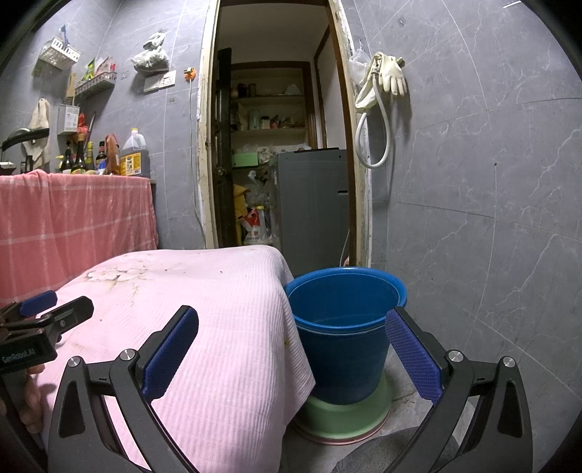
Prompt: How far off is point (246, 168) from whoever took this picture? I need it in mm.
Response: 1907 millimeters

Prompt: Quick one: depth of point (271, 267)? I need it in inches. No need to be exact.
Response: 15 inches

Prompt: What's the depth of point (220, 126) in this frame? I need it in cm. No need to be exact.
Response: 158 centimeters

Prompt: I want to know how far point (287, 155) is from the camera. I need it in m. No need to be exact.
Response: 1.24 meters

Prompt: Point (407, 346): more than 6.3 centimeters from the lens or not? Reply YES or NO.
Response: YES

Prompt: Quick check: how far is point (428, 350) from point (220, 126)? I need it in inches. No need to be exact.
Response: 75 inches

